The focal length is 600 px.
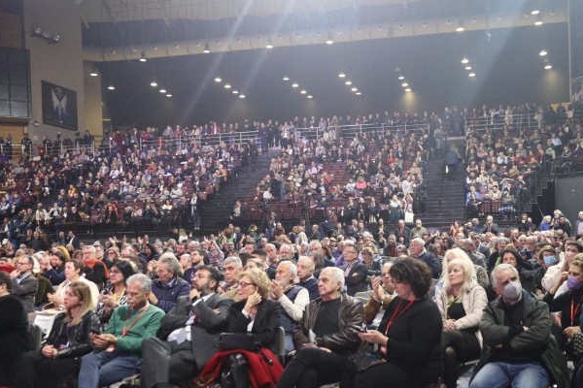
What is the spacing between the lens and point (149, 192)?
20.3 metres

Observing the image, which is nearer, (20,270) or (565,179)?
(20,270)

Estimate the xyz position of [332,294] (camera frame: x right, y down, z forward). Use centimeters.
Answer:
(31, 74, 437)

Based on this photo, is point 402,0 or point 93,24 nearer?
point 402,0

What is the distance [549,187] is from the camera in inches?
622

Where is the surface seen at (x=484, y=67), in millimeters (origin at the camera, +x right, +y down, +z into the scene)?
(8946, -5867, 27295)

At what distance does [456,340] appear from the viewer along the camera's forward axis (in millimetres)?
4227

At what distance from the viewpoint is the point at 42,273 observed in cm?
807

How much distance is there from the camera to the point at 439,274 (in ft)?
25.1

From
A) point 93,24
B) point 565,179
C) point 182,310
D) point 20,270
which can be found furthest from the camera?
point 93,24

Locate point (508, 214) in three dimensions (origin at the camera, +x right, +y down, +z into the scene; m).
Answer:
(5.59, 0.52, 14.85)

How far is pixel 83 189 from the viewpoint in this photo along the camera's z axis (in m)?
21.4

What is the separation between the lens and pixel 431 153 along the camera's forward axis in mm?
19682

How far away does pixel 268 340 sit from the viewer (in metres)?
4.25

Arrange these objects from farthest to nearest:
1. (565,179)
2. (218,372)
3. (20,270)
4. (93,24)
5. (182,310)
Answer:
(93,24)
(565,179)
(20,270)
(182,310)
(218,372)

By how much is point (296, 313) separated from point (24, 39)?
26540 millimetres

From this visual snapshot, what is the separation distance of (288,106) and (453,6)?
404 inches

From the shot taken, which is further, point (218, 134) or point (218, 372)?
point (218, 134)

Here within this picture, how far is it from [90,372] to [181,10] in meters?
25.1

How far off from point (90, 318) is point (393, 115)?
2286 cm

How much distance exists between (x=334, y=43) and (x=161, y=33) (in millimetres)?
7642

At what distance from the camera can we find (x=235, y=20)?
26.8 metres

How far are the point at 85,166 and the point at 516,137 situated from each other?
1566cm
